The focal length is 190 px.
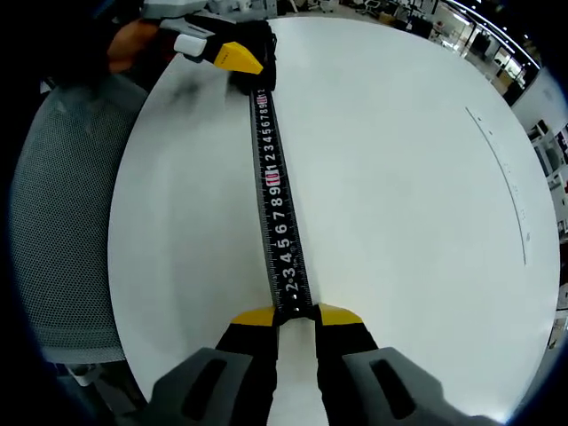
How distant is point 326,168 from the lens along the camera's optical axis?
0.16 m

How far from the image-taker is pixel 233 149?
0.545 ft

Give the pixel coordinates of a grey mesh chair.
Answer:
(63, 204)

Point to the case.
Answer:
[256,53]

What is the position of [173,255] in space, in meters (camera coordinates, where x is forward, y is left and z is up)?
(0.142, 0.104, -0.033)

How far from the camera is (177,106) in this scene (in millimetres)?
197

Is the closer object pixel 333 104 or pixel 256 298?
pixel 256 298

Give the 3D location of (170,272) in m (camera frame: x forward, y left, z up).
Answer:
(0.138, 0.106, -0.048)

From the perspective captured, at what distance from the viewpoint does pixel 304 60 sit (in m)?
0.21

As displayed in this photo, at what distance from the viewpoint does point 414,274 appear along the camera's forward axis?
129 millimetres

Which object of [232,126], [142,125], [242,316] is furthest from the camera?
[142,125]

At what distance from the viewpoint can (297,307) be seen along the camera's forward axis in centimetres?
11.3

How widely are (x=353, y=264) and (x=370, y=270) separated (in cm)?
1.5

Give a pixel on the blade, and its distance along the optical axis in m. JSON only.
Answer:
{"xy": [276, 214], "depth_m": 0.135}

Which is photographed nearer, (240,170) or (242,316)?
(242,316)

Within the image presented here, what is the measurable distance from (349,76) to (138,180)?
302 mm

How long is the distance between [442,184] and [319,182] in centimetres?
13.7

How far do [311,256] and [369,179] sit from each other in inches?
3.27

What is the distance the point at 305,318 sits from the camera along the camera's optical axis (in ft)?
0.40

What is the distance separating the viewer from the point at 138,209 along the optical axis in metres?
0.16
